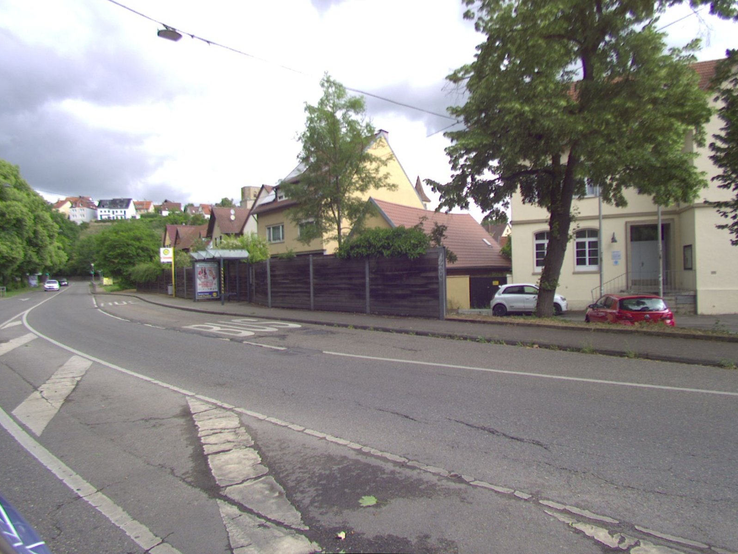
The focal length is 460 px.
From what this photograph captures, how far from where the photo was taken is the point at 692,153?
490 inches

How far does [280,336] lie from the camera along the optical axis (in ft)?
39.8

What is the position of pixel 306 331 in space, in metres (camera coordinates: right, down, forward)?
(-1.76, 1.48, 12.96)

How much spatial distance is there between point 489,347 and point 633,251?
59.6 ft

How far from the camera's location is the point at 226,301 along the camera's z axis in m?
26.7

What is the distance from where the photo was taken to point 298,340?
1133 centimetres

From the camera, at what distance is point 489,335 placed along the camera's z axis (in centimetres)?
1017

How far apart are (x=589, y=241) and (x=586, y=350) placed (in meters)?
17.2

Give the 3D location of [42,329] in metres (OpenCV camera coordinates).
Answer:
(-10.76, 1.68, 15.02)

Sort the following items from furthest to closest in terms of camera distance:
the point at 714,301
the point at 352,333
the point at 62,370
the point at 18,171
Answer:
the point at 18,171 → the point at 714,301 → the point at 352,333 → the point at 62,370

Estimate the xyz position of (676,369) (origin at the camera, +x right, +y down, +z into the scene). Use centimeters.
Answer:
(465, 136, 704)

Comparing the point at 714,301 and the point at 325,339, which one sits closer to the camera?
the point at 325,339

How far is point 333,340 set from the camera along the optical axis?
11.1 metres

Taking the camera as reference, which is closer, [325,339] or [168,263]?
[325,339]

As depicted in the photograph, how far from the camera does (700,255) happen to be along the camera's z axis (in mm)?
19821

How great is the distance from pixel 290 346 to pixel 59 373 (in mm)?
4434

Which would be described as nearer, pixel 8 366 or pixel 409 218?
pixel 8 366

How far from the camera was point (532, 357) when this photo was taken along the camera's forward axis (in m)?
8.30

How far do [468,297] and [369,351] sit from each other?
17561 millimetres

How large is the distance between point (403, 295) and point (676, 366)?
8.07 m

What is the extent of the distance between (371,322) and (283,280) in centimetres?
667

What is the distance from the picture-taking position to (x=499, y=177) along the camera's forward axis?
16517mm

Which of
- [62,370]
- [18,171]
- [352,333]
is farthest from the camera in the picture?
[18,171]
